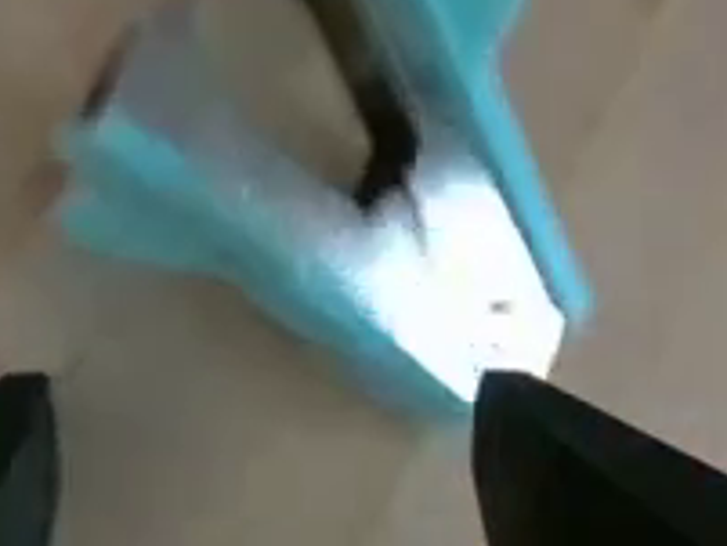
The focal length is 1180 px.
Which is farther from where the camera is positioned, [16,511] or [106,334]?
[106,334]

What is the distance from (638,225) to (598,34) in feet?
0.07

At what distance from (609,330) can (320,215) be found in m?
0.04

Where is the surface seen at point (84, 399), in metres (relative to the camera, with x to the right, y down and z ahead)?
(-0.026, 0.012, 0.106)

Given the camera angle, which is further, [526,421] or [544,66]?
[544,66]

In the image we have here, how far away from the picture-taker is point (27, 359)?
4.09 inches

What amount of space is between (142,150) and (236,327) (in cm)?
2.6

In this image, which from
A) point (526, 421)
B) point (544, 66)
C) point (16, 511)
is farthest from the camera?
point (544, 66)

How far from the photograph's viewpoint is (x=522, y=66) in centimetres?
13.6

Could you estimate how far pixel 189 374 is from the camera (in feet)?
0.36

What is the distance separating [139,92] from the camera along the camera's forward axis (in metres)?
0.09

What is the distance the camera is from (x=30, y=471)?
3.57 inches

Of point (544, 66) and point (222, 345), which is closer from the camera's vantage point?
point (222, 345)

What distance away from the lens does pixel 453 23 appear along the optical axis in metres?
0.11

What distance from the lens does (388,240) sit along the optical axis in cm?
10.9

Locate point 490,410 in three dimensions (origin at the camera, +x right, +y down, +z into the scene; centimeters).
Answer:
(1.1, 1.3, 11.4)

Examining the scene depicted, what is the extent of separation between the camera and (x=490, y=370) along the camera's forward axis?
0.380 ft

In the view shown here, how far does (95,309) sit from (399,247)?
1.13 inches

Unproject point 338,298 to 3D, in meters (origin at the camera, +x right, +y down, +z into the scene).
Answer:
(-0.003, 0.002, 0.106)

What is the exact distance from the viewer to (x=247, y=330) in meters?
0.11

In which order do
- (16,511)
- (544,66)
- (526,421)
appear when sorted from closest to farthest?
(16,511) → (526,421) → (544,66)

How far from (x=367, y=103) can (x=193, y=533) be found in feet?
0.14
